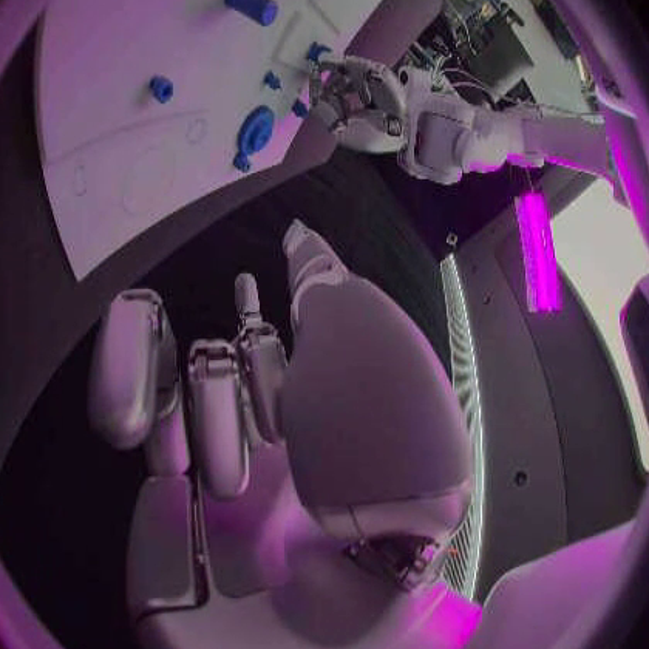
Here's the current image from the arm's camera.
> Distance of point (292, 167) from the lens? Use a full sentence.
Point (292, 167) sits 1.6ft from the camera.
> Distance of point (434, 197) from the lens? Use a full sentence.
Point (434, 197) sits 7.6ft from the camera.
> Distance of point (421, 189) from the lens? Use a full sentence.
Point (421, 189) sits 7.6ft from the camera.
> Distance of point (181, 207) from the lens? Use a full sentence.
Point (181, 207) sits 0.7ft from the camera.
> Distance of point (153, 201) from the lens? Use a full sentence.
Point (153, 201) sits 0.5ft from the camera.
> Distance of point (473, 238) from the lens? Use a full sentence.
Point (473, 238) sits 7.7ft from the camera.
